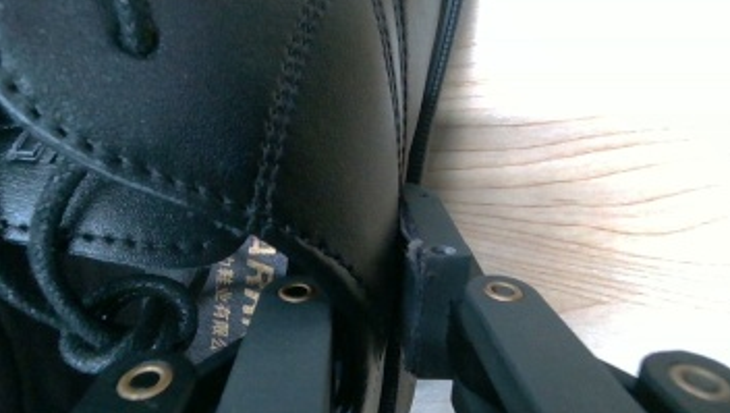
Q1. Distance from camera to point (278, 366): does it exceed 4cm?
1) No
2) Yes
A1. 2

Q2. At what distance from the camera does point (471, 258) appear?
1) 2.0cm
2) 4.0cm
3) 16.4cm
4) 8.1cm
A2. 4

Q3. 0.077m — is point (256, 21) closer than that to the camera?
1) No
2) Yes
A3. 2

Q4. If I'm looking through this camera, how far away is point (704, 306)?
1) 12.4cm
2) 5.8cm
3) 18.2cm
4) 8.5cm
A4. 1

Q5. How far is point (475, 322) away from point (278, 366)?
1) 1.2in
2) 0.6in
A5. 1

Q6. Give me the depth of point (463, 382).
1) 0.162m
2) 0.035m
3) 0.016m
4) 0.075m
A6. 4

